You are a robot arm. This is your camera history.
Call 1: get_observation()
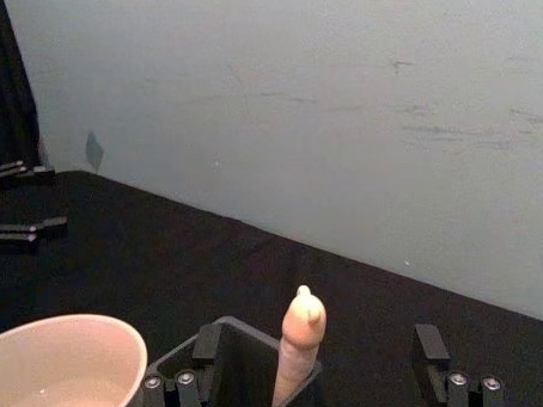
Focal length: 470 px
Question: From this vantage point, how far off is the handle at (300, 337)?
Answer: 7.3 inches

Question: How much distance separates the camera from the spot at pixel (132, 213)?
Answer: 27.6 inches

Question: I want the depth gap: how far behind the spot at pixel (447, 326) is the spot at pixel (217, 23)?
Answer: 6.0 inches

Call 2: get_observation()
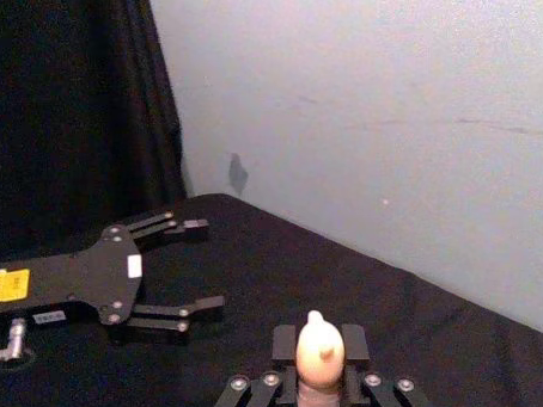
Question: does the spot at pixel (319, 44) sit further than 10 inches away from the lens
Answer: Yes

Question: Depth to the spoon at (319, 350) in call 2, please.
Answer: 5.6 inches

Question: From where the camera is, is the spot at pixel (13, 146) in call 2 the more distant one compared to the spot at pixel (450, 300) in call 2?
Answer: Yes

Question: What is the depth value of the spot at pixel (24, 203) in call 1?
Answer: 30.9 inches

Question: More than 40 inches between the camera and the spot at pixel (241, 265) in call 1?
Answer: No

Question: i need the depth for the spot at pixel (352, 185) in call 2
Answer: 21.9 inches

